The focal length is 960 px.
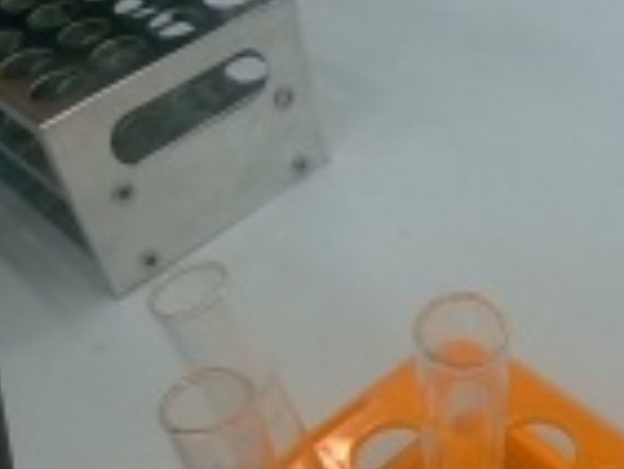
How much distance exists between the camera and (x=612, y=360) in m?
0.282

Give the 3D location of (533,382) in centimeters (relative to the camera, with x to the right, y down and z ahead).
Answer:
(5.3, 3.5, 22.3)

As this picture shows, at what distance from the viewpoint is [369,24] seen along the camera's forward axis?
46.6 cm

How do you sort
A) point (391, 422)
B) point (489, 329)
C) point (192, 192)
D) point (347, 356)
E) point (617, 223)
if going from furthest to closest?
point (192, 192)
point (617, 223)
point (347, 356)
point (391, 422)
point (489, 329)

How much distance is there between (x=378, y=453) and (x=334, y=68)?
0.253m

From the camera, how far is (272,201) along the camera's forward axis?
0.376m

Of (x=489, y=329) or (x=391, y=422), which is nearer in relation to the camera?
(x=489, y=329)

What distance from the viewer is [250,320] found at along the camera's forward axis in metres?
0.328

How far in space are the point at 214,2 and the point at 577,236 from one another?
15.1cm

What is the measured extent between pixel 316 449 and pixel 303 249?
0.459 feet

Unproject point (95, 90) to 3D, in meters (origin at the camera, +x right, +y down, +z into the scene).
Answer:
(-0.067, -0.045, 0.317)

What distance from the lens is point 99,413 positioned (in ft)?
1.016

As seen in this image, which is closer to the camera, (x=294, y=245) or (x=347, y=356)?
(x=347, y=356)

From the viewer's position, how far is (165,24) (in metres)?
0.346

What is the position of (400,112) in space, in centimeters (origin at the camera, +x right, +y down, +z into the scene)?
(3.8, -5.0, 40.5)

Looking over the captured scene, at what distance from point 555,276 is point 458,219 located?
4.7cm

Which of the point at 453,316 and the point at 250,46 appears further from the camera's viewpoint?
the point at 250,46

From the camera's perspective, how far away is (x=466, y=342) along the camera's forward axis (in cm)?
15.1

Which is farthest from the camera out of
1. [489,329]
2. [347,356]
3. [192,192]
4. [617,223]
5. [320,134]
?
[320,134]

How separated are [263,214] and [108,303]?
6.6 cm

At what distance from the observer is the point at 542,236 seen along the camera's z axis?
330 millimetres

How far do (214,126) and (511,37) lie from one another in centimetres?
15.9

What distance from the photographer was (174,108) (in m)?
0.342
